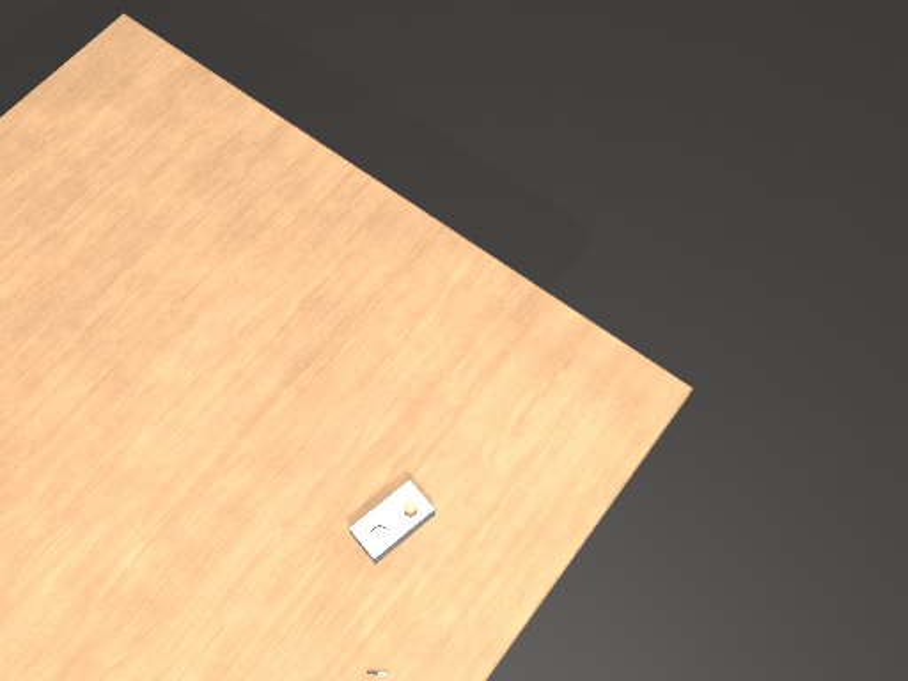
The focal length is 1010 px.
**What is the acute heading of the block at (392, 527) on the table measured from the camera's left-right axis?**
41 degrees

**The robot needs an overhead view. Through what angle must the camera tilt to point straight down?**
25 degrees

